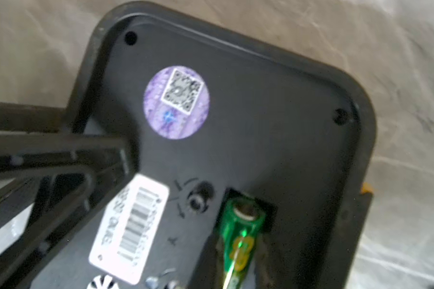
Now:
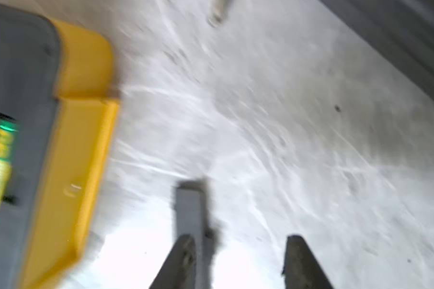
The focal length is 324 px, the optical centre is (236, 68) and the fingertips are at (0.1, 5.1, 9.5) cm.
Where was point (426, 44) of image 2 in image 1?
out of view
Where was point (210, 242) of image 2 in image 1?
out of view
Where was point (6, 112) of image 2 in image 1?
[255, 194]
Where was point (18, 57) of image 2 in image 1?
[287, 120]
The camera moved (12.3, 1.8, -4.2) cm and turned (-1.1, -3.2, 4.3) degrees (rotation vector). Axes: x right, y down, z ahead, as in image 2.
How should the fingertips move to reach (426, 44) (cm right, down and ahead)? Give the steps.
In image 1: out of view, so can't triangulate
Depth by eye ≈ 10.1 cm
Right of the camera = (x − centre x) × depth ÷ focal length = (426 − 236) × 10.1 ÷ 324 = 5.9 cm
Down from the camera = (y − centre y) × depth ÷ focal length = (44 − 68) × 10.1 ÷ 324 = -0.7 cm
Offset = (right, down, depth) − fingertips = (5.9, -0.7, 10.1) − (0.1, 5.1, 9.5) = (5.8, -5.8, 0.6) cm
Between the fingers? no
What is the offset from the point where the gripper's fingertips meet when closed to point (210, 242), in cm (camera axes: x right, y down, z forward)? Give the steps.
In image 1: out of view, so can't triangulate
Depth by eye ≈ 16.4 cm
Right of the camera ≈ -1.3 cm
Down from the camera ≈ 8.2 cm
Offset = (right, down, depth) − fingertips = (-1.3, 8.2, 16.4) − (0.1, 5.1, 9.5) = (-1.4, 3.1, 6.9) cm
Between the fingers? no
